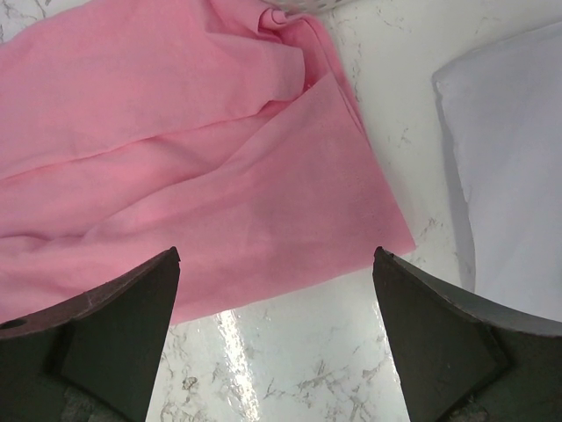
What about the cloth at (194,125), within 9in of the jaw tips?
Yes.
